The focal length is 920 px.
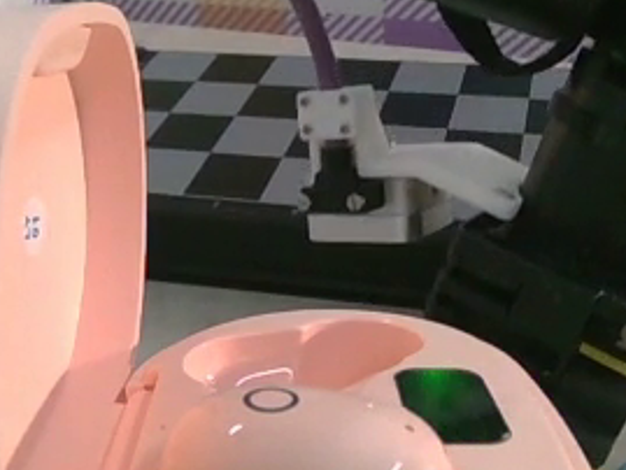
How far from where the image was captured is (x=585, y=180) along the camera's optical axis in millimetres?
252

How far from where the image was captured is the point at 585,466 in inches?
2.85

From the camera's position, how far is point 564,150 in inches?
10.11

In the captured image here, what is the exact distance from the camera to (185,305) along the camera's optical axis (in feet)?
1.46

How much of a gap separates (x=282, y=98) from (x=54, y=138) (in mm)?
444

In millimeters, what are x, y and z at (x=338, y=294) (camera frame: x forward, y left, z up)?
(438, -13, -28)

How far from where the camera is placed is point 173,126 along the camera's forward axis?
0.51m

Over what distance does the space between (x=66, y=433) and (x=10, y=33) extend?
0.120 ft

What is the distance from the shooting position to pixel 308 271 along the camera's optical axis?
17.17 inches

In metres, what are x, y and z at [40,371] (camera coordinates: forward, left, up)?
(0.085, 0.025, -0.012)

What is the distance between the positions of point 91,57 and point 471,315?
0.19m

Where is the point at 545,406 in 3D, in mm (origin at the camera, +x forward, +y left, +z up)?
(81, -21, -15)

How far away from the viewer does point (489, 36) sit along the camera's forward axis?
0.26m

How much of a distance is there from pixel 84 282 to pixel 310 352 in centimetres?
2.5

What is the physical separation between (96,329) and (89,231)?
0.01 metres

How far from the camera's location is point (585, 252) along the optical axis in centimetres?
25.5

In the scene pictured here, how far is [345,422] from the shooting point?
6.5 centimetres
